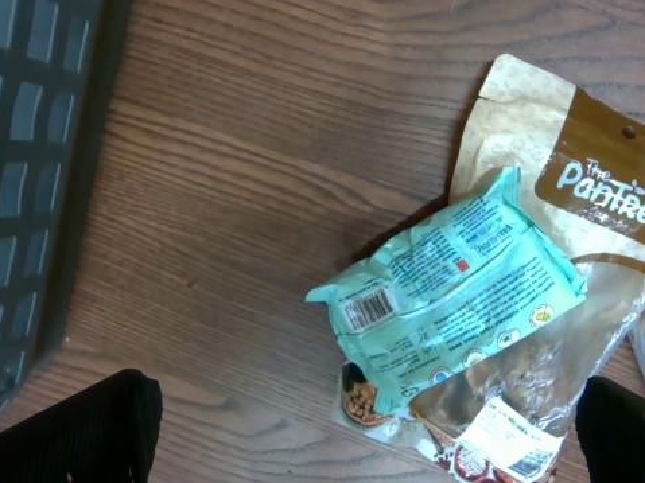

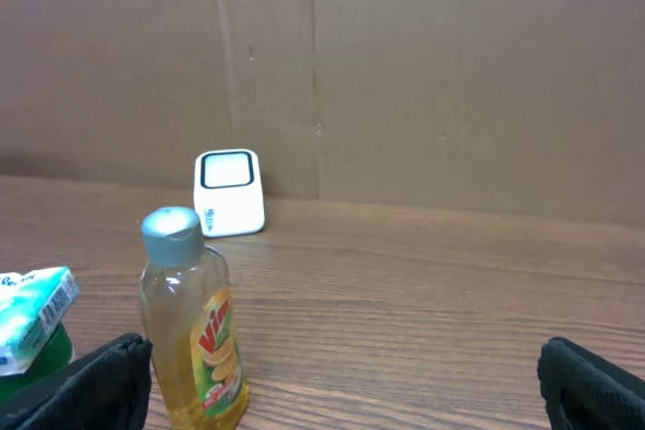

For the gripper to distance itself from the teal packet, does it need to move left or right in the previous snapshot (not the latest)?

left

